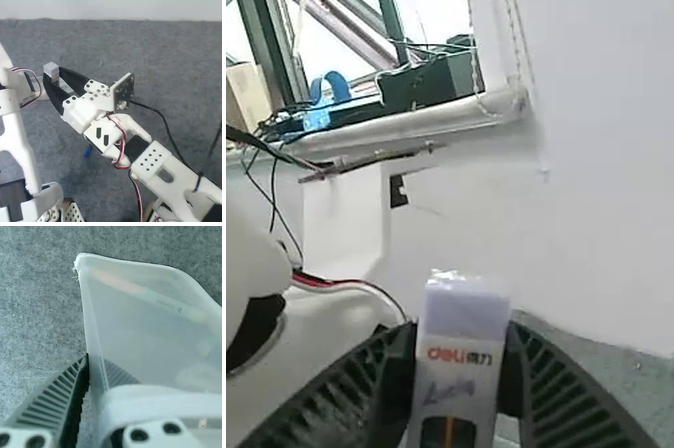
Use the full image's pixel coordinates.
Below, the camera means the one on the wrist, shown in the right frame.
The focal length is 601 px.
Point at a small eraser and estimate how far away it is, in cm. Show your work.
Position in the image: (451, 410)
Edges: (412, 402), (496, 412)
Size in the image = sqrt((496 - 412)^2 + (412 - 402)^2) = 85 px
True size ≈ 1.7 cm
Depth = focal length * true size / size in the image = 601 * 1.7 / 85 = 12.0 cm
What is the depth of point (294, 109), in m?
1.073
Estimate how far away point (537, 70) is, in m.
0.576
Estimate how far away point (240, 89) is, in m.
1.395
